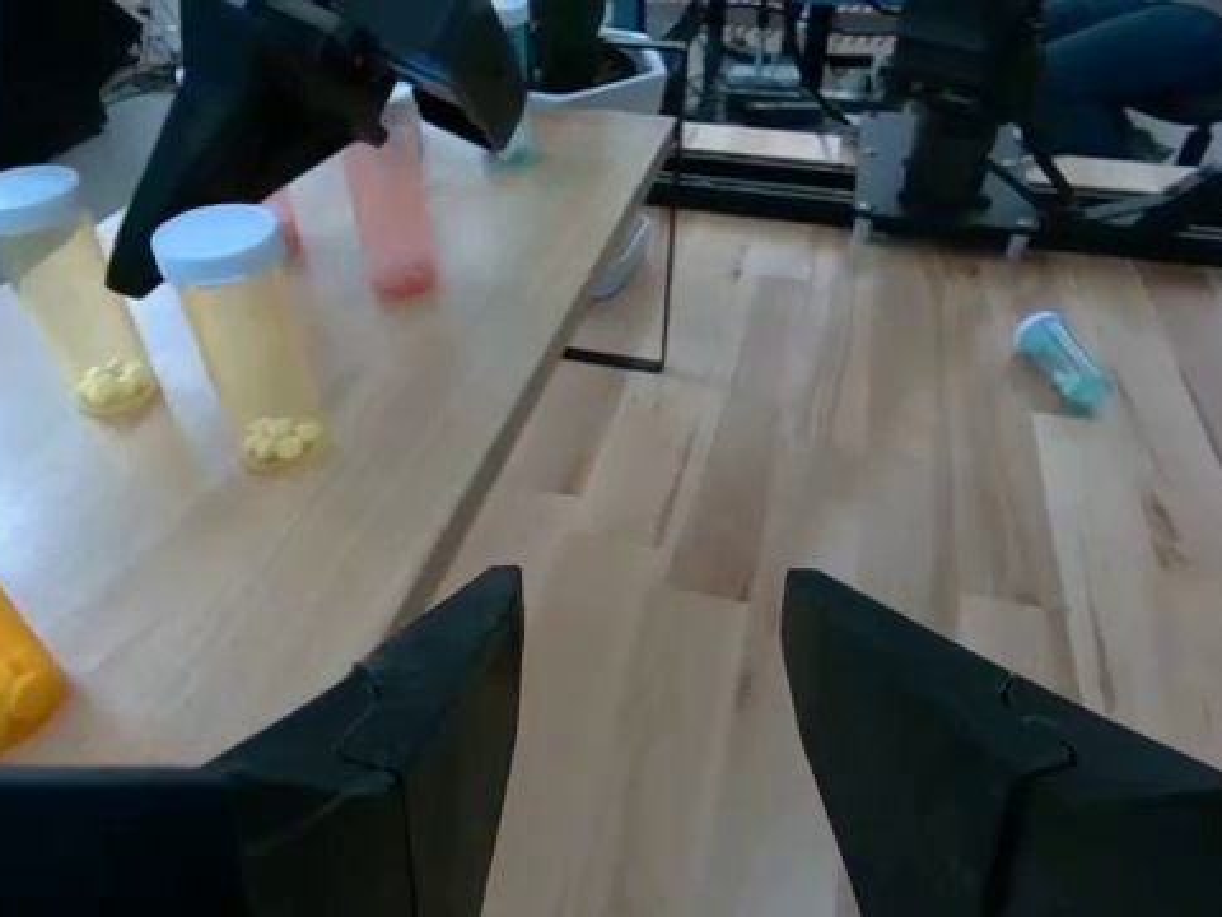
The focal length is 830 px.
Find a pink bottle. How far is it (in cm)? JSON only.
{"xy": [385, 189], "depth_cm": 25.1}
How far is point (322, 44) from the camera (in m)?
0.228
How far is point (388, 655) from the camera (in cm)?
7.7
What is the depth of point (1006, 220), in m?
0.576
